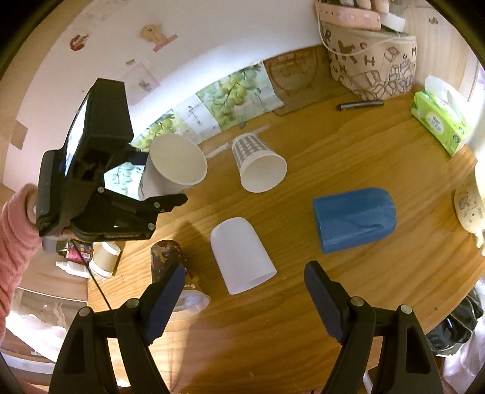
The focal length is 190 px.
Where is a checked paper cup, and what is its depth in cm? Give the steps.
Pixel: (258, 163)
Edges: (237, 167), (280, 155)
Size in pixels = √((280 - 237)² + (167 - 155)²) = 45 px
Real size ≈ 6.4 cm
Depth = focal length × real size / size in pixels = 190 × 6.4 / 45 = 27.0 cm
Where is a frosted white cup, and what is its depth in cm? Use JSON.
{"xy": [242, 254], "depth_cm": 22.3}
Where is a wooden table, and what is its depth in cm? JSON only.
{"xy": [303, 318], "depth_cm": 21.5}
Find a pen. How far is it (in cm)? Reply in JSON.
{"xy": [360, 104], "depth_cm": 27.8}
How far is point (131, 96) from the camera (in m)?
0.274
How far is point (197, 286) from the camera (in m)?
0.256
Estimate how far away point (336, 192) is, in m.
0.257
